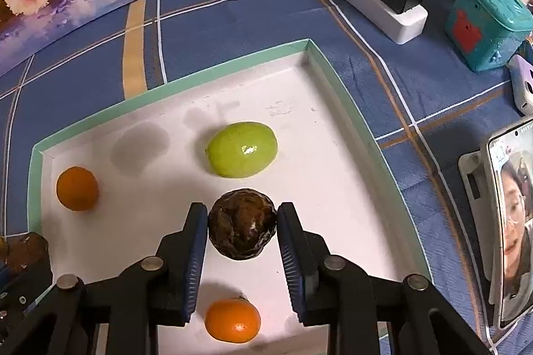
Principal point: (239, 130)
What is the position of the green apple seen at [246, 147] expressed in the camera frame? Axes: x right, y down, z forward. Answer in mm. [5, 6, 188]
